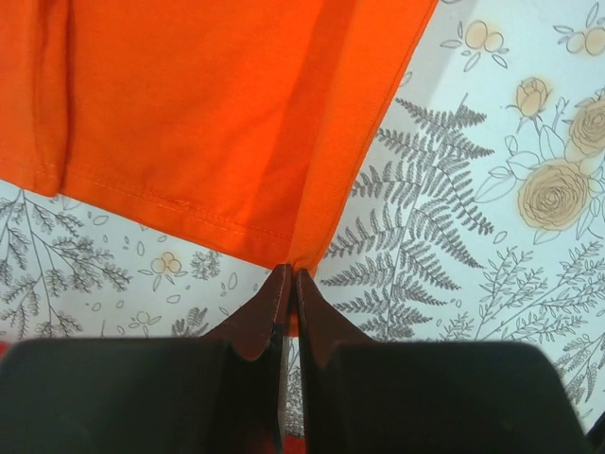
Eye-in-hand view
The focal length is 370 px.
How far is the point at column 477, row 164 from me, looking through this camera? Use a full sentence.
From where the picture was taken, the point at column 477, row 164 is about 203mm away.
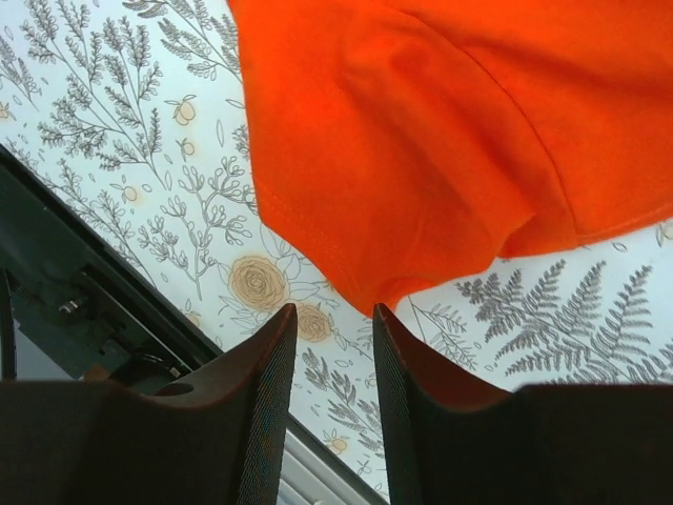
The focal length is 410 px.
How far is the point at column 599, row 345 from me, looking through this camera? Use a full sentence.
From where the picture was taken, the point at column 599, row 345 is about 218mm away.
